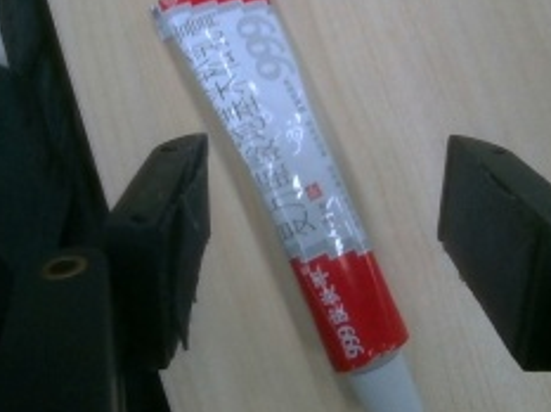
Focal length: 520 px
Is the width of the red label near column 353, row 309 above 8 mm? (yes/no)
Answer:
Yes.
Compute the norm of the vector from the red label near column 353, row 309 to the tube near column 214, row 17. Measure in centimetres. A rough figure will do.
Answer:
Straight line: 8 cm.
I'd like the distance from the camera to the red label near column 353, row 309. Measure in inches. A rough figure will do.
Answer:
Somewhere near 5 in.
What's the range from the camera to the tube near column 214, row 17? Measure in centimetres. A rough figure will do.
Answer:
Its depth is about 13 cm.
